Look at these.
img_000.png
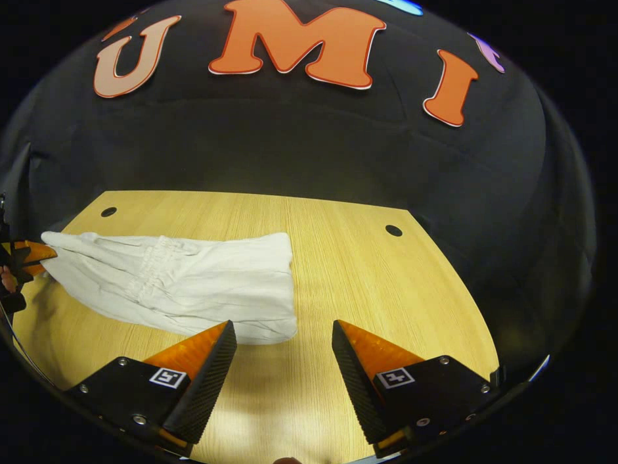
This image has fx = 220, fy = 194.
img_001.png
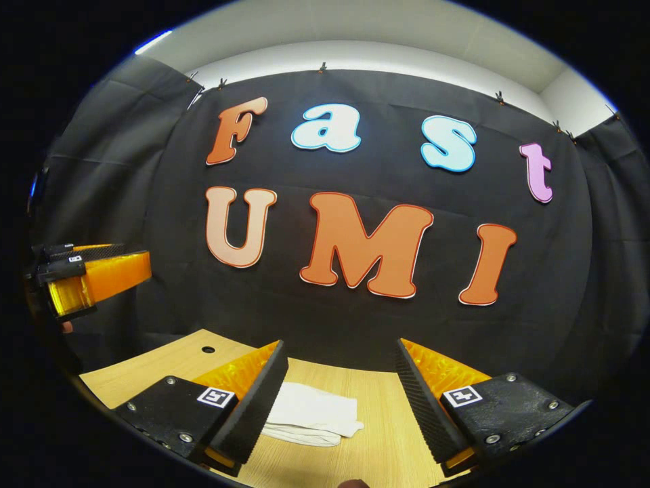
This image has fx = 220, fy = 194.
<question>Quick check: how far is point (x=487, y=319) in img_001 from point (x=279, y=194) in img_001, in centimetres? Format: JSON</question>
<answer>{"value_cm": 86.3}</answer>
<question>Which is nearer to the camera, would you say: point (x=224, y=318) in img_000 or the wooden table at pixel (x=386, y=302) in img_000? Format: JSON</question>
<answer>{"value": "point (x=224, y=318) in img_000"}</answer>
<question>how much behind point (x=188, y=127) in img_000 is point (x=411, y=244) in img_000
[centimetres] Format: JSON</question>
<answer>{"value_cm": 14.4}</answer>
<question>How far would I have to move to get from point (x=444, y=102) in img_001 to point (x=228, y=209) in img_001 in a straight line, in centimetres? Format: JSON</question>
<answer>{"value_cm": 93.3}</answer>
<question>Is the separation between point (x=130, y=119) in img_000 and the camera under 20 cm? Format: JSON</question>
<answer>{"value": false}</answer>
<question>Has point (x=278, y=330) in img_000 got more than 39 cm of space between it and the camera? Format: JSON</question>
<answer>{"value": false}</answer>
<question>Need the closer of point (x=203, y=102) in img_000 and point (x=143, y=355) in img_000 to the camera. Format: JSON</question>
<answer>{"value": "point (x=143, y=355) in img_000"}</answer>
